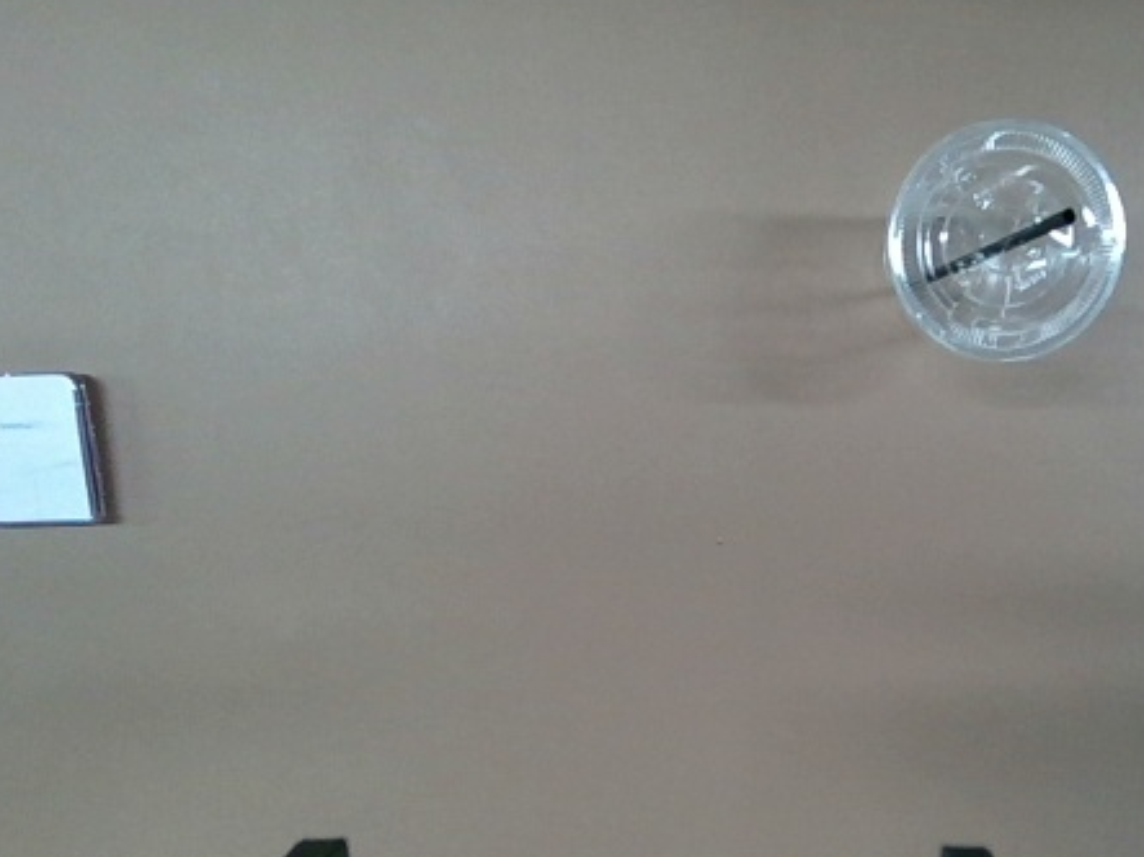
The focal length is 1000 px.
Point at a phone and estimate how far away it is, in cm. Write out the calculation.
Pixel: (27, 450)
Edge pixels: (20, 376), (36, 525)
Size in pixels = sqrt((36 - 20)^2 + (525 - 376)^2) = 150 px
True size: about 8.5 cm
Depth = focal length * true size / size in pixels = 1000 * 8.5 / 150 = 56.7 cm
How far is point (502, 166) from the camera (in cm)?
54.9
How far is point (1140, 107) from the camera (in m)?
0.537
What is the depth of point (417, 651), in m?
0.593
